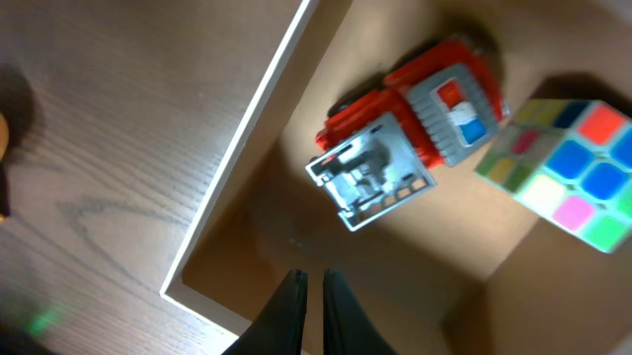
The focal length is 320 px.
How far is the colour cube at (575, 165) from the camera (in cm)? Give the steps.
Actual span ≈ 5.7 cm
Opposite edges: (542, 216), (613, 108)
Apparent span = √((613 − 542)² + (216 − 108)²) = 129 px
Distance = focal length × actual span ÷ apparent span = 320 × 5.7 ÷ 129 = 14.1 cm
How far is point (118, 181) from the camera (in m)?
0.247
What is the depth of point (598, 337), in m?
0.136
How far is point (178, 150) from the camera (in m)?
0.234
